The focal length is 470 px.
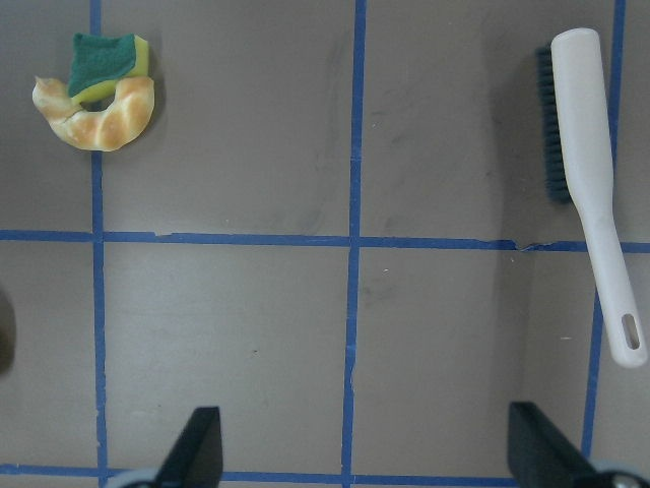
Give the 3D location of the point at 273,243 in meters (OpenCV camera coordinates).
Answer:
(-0.055, 0.002, 0.450)

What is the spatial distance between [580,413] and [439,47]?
38.1 centimetres

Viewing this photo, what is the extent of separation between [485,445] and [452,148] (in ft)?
0.97

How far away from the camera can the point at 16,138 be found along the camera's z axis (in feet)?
1.46

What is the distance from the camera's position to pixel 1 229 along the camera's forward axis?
17.77 inches

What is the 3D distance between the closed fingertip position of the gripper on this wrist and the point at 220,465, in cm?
4.8

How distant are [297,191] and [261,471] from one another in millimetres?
283

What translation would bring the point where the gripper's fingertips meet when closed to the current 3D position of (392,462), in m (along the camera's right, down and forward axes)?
(0.051, 0.162, 0.311)

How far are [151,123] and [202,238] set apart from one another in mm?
118

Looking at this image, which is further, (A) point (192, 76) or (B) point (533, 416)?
(A) point (192, 76)

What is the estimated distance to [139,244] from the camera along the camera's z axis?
452mm

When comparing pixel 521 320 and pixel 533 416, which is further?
pixel 521 320

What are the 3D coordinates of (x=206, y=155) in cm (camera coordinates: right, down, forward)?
(-11.8, -8.1, 44.4)

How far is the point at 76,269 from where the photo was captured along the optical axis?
1.490 feet

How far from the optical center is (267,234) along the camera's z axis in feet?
1.48

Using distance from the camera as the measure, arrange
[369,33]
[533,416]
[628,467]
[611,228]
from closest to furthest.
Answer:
[533,416] → [611,228] → [369,33] → [628,467]

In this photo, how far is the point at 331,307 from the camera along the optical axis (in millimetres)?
456

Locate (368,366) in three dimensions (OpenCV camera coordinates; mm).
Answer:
(36, 123, 461)

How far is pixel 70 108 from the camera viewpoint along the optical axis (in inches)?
16.13

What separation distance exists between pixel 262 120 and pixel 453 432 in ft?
1.17

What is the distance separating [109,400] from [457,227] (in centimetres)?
38.3

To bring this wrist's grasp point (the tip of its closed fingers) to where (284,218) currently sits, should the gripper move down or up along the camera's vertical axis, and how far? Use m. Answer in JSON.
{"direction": "up", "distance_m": 0.082}

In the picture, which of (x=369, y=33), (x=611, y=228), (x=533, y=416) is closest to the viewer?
(x=533, y=416)

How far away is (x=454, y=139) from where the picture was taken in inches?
17.32

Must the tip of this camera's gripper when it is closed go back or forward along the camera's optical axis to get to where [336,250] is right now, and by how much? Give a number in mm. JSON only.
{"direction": "forward", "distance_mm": 291}

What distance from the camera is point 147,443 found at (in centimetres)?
47.1
